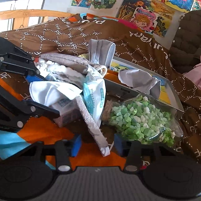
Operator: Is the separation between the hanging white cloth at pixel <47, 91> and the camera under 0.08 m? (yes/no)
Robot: No.
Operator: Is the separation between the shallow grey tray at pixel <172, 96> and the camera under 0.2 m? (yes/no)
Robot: No.
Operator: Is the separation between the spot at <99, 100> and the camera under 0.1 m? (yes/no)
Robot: No.
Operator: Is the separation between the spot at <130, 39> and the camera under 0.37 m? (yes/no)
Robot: No.
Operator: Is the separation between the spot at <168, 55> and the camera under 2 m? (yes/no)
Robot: Yes.
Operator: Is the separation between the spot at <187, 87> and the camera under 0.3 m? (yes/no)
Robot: No.
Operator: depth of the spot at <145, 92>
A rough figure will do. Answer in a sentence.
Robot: Its depth is about 0.28 m.
